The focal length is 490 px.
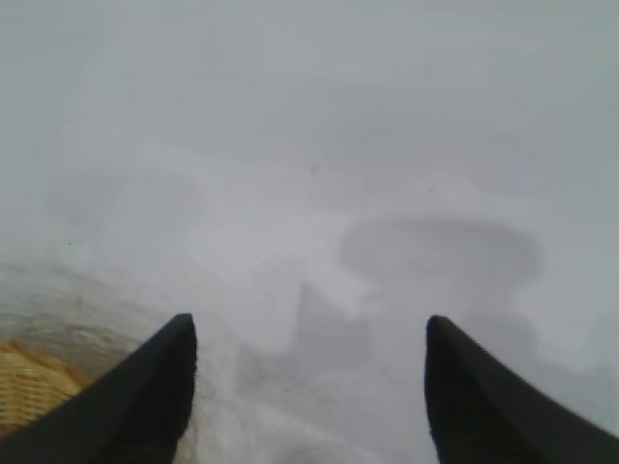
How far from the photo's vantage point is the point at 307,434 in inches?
8.70

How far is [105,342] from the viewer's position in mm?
254

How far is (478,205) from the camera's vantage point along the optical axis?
8.74 inches

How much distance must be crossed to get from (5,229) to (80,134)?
0.223 feet

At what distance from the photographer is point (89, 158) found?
0.911 feet

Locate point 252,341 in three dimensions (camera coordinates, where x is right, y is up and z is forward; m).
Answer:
(-0.028, -0.057, 0.235)

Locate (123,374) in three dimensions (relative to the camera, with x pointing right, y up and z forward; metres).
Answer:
(-0.034, -0.028, 0.091)

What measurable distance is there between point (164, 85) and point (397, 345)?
0.606 feet

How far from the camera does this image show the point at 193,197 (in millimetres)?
257

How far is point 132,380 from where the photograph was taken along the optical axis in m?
0.089

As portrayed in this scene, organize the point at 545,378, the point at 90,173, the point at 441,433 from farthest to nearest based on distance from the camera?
the point at 90,173
the point at 545,378
the point at 441,433

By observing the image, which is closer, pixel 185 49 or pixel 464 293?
pixel 464 293

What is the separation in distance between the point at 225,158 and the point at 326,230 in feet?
0.220

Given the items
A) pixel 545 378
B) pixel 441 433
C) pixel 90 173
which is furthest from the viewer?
pixel 90 173

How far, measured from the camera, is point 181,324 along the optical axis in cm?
11.4

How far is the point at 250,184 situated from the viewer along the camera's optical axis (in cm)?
25.1

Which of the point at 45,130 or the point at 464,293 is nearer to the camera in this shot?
the point at 464,293

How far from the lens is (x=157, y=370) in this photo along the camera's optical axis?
94 millimetres

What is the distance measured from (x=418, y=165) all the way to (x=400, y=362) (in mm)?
89

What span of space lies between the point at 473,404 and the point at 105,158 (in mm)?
243

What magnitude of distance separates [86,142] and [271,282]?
0.448 ft

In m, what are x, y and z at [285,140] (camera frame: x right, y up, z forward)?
(-0.014, 0.041, 0.251)
